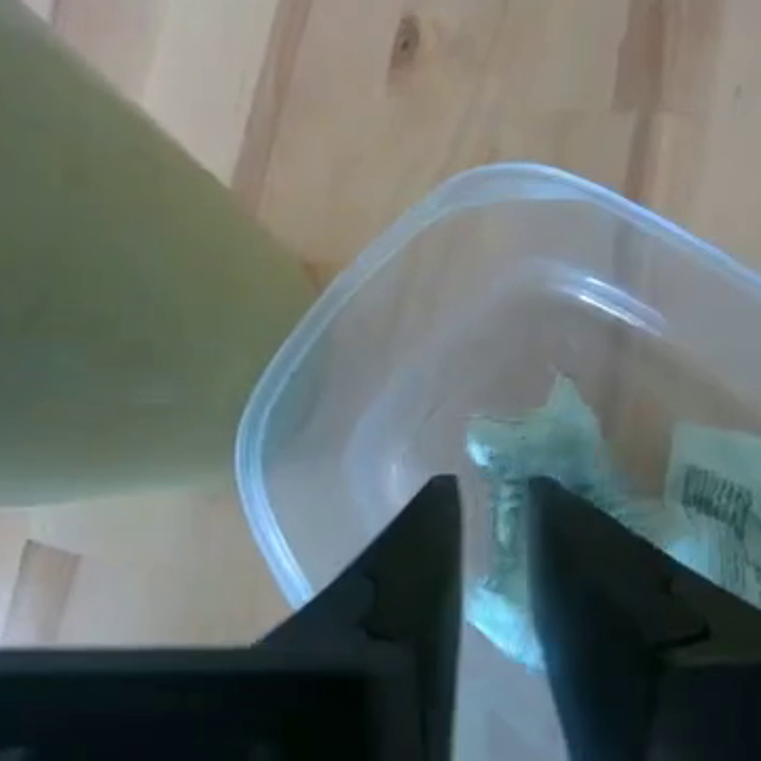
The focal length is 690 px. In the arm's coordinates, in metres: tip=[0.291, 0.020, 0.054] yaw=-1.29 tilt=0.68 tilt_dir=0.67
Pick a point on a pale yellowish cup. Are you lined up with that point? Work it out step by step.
Pale yellowish cup: pixel (26, 318)
Where the gripper would land, going straight down: (542, 530)
Error right in the picture ~ -0.054 m
Error up in the picture ~ 0.023 m
Picture right, in the arm's axes = (cos(yaw), sin(yaw)) = (cos(-1.29), sin(-1.29)) = (0.277, -0.961)
Picture up, in the arm's axes = (-sin(yaw), cos(yaw)) = (0.961, 0.277)
Move = error right * picture right + error up * picture up = -0.054 * (0.277, -0.961) + 0.023 * (0.961, 0.277) = (0.007, 0.058) m
New position = tip + move = (0.291, 0.020) + (0.007, 0.058) = (0.298, 0.078) m
Length of the move = sqrt(0.007**2 + 0.058**2) = 0.058 m
Lined up (within 0.02 m)? 0.058 >= 0.02, so no
